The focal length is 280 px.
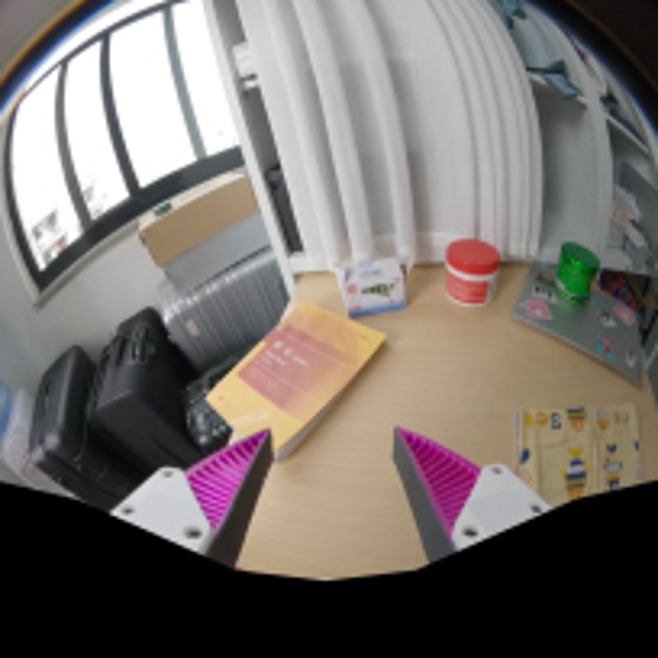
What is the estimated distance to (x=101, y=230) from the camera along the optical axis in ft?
2.31

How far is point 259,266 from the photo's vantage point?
0.80 meters

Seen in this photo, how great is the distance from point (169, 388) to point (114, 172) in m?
0.82

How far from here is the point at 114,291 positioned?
77.1cm

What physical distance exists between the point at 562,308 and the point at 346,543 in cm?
48.8

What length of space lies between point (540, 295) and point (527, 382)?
19.1 cm

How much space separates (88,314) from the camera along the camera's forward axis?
726 millimetres

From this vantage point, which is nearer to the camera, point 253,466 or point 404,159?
point 253,466

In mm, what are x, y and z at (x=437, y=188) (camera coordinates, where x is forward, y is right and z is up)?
(429, 192, 247)

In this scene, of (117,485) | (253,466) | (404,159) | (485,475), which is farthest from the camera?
(117,485)

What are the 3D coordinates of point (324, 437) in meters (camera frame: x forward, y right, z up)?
(0.333, -0.006, -0.134)

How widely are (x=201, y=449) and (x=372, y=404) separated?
551mm

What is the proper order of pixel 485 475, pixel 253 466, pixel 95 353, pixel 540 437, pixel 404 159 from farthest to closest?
pixel 95 353, pixel 404 159, pixel 540 437, pixel 253 466, pixel 485 475

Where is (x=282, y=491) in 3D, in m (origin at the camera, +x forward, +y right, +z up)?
(0.287, -0.054, -0.190)

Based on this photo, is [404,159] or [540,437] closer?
[540,437]

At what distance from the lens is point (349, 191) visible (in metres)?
0.42

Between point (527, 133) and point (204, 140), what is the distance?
107.9 centimetres

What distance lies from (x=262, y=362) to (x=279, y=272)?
18.73 inches

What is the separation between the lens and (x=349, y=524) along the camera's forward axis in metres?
0.24

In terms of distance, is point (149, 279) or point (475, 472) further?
point (149, 279)

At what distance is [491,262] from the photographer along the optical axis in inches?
15.07

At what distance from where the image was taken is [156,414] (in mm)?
583

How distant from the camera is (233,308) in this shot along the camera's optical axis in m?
0.81
